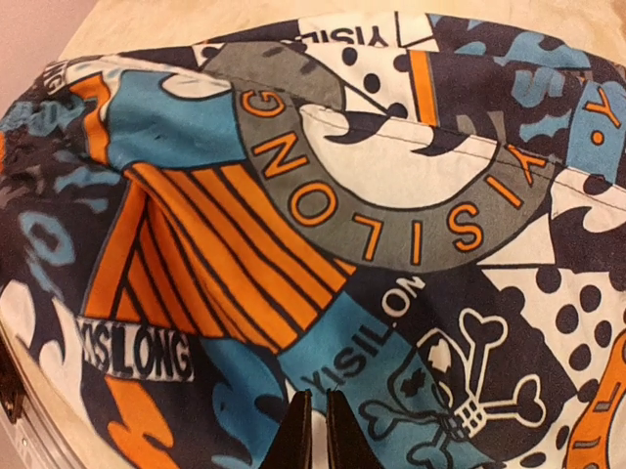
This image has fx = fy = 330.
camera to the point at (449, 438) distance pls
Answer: Around 10.9 cm.
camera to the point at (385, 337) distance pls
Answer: Around 12.3 cm.
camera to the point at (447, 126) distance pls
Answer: Around 13.6 cm.
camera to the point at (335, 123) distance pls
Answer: Around 14.4 cm.
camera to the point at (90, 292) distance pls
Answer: Around 10.8 cm.
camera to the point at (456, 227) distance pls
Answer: Around 12.8 cm.
